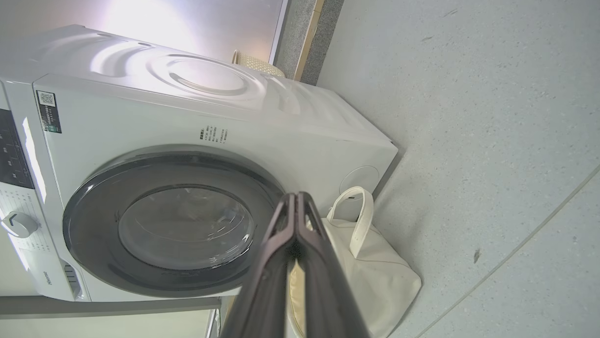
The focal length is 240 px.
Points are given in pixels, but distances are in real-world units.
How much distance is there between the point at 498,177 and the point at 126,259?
76.3 centimetres

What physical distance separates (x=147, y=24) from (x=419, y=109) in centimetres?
116.2

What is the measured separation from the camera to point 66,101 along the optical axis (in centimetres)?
35.3

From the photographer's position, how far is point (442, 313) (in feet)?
1.456

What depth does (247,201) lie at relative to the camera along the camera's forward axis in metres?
0.522

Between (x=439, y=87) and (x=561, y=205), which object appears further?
(x=439, y=87)

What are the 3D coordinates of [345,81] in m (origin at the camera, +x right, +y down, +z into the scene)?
(0.156, -0.298, 0.829)

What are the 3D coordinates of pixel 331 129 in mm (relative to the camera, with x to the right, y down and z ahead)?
(68, -88, 535)

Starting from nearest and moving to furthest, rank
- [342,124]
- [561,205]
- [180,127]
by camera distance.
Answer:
[561,205], [180,127], [342,124]

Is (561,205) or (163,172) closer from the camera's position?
(561,205)

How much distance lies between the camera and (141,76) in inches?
18.62

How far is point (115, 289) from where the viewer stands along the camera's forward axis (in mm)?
585

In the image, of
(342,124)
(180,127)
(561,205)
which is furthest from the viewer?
(342,124)

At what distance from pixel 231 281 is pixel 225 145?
1.328ft

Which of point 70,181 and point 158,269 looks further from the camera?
point 158,269

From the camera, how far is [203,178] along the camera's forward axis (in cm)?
46.4

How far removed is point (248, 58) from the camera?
1.220 meters

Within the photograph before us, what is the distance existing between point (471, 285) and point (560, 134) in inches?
10.53

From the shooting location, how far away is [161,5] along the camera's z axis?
998 mm

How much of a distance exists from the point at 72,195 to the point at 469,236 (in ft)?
2.273

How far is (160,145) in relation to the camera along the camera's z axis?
1.411 ft

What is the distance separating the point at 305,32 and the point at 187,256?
2.687 feet

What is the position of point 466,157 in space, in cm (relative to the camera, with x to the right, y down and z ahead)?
(30.1, -2.1, 43.9)
